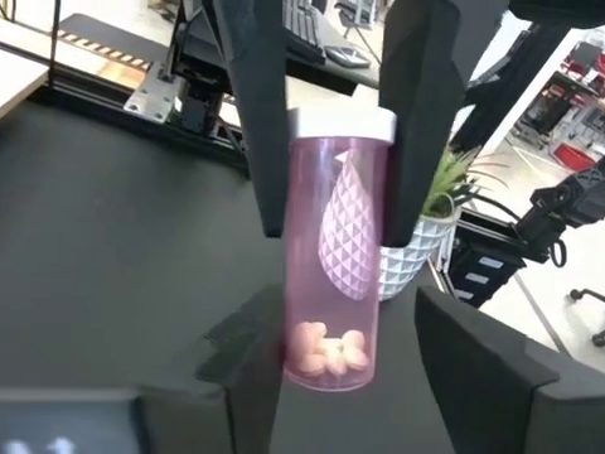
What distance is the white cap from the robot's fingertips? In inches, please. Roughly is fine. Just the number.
2
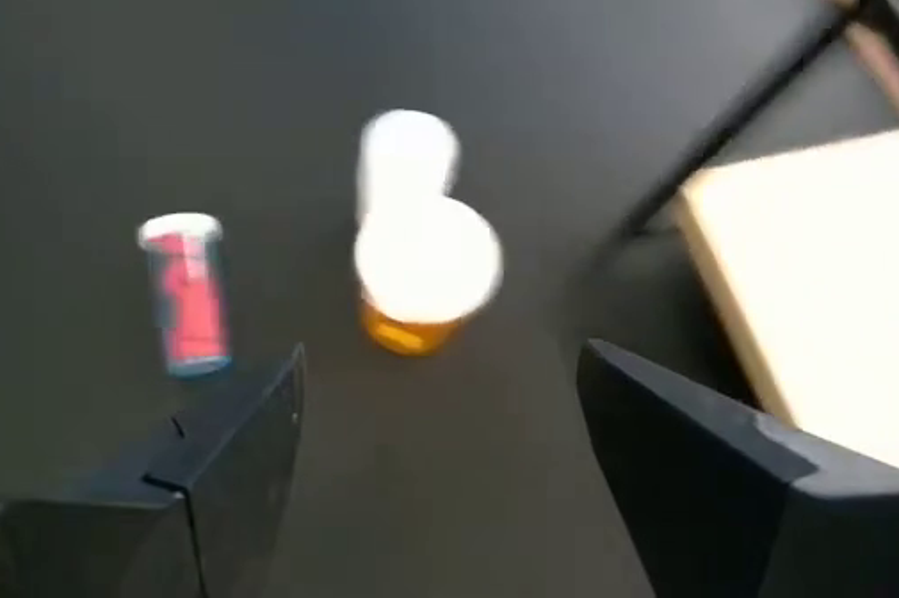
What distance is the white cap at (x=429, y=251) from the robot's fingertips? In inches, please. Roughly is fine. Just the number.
3
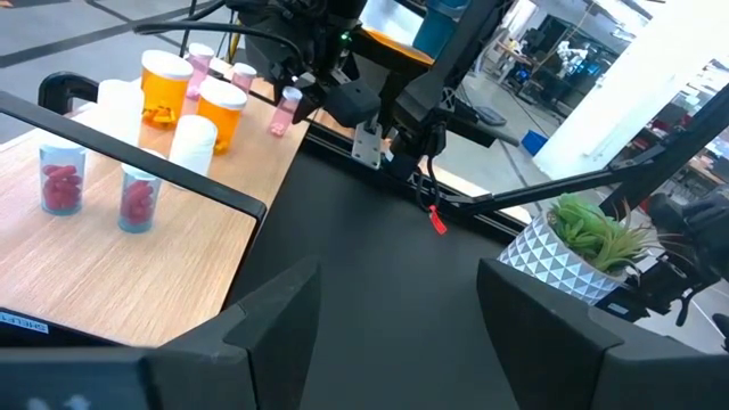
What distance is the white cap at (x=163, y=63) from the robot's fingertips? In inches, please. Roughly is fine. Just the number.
14
